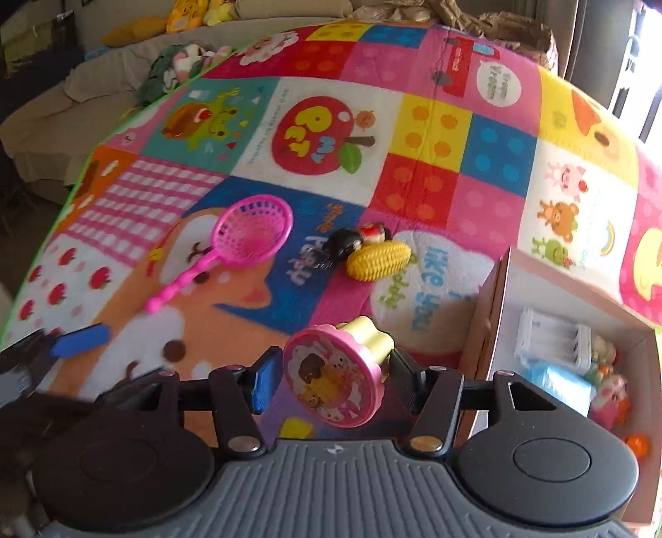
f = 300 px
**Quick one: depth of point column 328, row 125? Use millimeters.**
About 402 mm.

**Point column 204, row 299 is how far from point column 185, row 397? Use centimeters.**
About 20.2 cm.

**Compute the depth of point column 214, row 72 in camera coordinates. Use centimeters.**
About 46.6 cm.

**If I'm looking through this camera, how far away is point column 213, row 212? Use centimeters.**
About 34.4 cm.

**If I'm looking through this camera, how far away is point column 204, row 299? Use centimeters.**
About 26.6 cm.

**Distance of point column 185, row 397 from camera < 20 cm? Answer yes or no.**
Yes.

